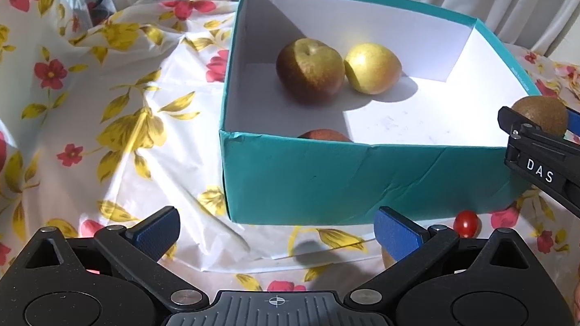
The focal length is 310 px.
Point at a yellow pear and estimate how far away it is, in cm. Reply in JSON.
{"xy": [373, 68], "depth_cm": 30.8}
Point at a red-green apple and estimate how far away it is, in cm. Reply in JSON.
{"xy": [310, 74], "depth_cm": 28.2}
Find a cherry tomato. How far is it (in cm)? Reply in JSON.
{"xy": [466, 223], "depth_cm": 22.1}
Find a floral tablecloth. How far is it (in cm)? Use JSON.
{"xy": [71, 111], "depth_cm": 29.3}
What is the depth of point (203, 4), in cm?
42.6
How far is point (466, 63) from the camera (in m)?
0.333
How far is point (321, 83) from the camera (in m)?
0.285
